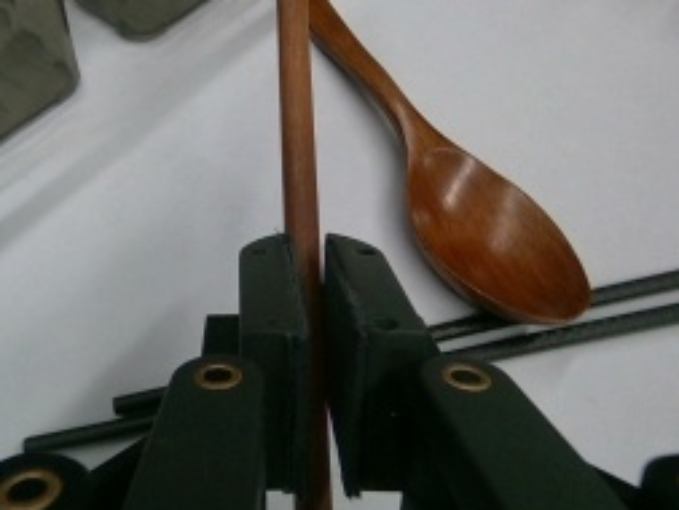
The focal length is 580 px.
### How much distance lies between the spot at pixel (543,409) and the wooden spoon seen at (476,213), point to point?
Measured in 3D, the distance from the spot at pixel (543,409) to the wooden spoon seen at (476,213) is 5.9 centimetres.

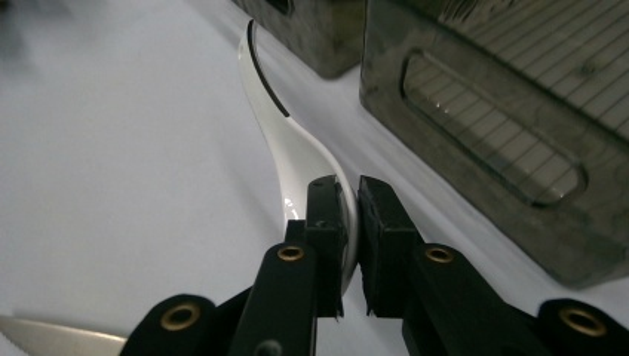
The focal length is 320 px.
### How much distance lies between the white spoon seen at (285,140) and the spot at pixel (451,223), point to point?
Measured in 3D, the distance from the white spoon seen at (285,140) to the spot at pixel (451,223) is 9.4 centimetres.

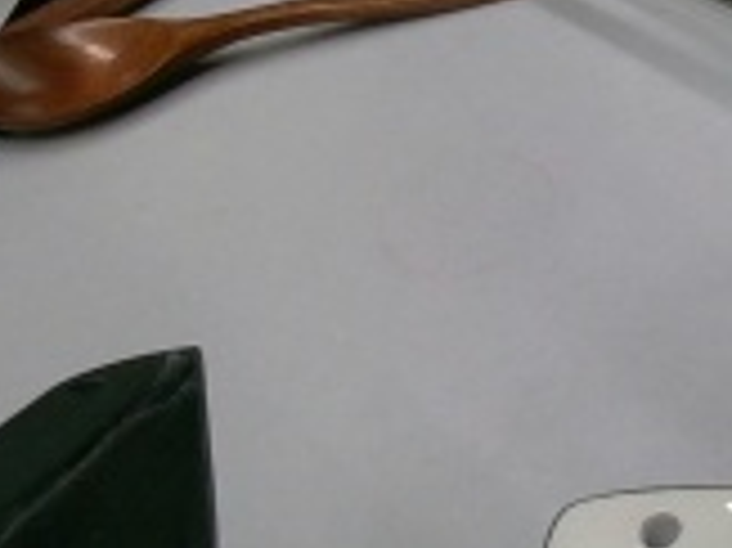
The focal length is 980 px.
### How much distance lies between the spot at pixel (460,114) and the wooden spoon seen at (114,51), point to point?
Measured in 3D, the distance from the spot at pixel (460,114) to the wooden spoon seen at (114,51) is 9.8 centimetres.

